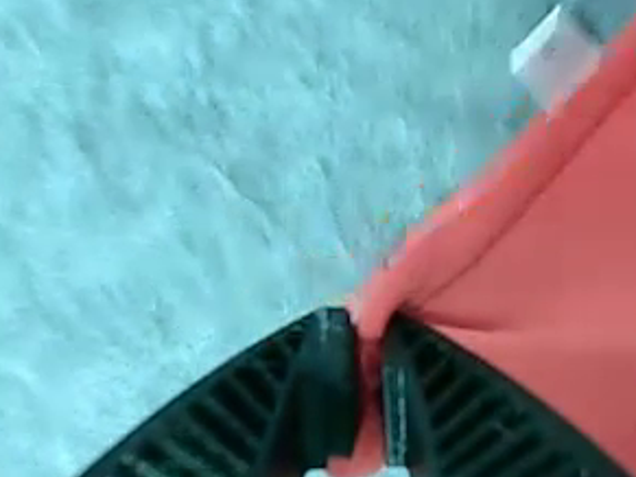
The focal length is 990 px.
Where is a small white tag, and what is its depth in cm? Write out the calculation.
Location: (556, 55)
Opposite edges: (527, 86), (584, 28)
Size in pixels = sqrt((584 - 527)**2 + (86 - 28)**2) = 81 px
Real size ~ 1.6 cm
Depth = focal length * real size / size in pixels = 990 * 1.6 / 81 = 19.6 cm
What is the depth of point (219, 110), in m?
0.212
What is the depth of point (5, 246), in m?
0.222
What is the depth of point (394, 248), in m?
0.220
